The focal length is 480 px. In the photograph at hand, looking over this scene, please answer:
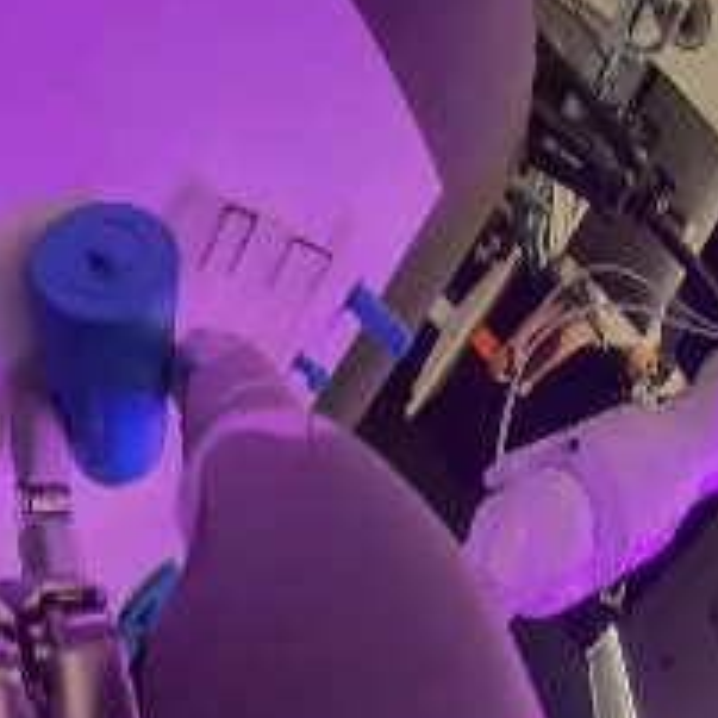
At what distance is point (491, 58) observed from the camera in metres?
0.33

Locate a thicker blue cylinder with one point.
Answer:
(116, 333)

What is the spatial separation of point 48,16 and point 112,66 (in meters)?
0.02

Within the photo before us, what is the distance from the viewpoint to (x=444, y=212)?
44.8 centimetres

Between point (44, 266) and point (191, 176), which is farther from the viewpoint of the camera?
point (191, 176)

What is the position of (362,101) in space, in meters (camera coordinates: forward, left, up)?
(0.198, -0.006, 0.083)

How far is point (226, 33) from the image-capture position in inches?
4.49

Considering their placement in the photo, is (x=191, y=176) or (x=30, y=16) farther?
(x=191, y=176)

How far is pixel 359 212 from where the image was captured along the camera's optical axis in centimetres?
25.8

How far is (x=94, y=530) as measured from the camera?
0.603 feet

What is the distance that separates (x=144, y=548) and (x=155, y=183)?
0.669 feet

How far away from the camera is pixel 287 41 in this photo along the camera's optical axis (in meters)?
0.14

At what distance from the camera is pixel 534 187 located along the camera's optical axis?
4.178ft

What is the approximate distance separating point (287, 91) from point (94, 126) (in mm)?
71

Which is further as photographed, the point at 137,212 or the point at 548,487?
the point at 548,487

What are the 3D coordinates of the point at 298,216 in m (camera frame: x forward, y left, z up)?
(0.199, 0.022, 0.047)

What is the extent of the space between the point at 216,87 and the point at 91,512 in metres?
0.14

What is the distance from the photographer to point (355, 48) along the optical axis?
6.78 inches
